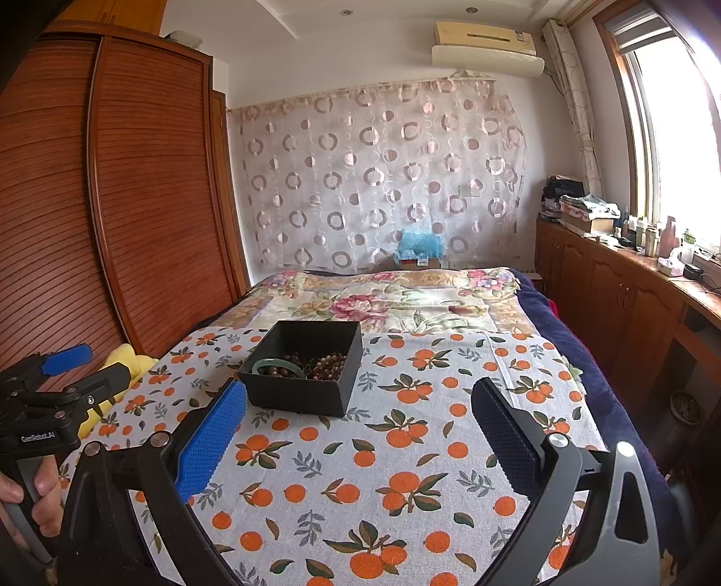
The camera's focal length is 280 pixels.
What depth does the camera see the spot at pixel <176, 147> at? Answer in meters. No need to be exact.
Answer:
about 0.88 m
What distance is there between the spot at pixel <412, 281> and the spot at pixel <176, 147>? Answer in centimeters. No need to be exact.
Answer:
about 133 cm
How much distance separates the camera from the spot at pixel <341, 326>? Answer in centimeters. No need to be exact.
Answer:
about 39 cm
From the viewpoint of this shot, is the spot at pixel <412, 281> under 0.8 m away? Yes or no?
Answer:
no
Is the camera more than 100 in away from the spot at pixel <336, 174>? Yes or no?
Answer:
no
